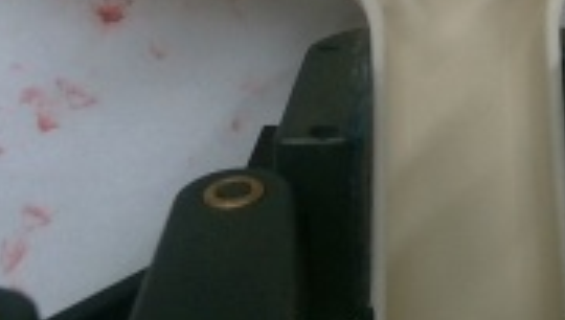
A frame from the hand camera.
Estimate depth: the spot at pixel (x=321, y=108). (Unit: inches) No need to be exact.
Approximately 3 in.

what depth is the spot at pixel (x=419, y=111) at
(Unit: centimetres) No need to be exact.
About 10 cm.

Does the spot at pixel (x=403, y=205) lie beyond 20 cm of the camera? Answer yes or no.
No

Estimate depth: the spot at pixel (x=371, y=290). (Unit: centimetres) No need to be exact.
About 9 cm from the camera.

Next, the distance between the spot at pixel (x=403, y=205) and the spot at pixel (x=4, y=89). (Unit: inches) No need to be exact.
That's roughly 3 in.

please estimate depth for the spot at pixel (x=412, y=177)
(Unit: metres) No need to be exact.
The camera is 0.10 m from the spot at pixel (x=412, y=177).

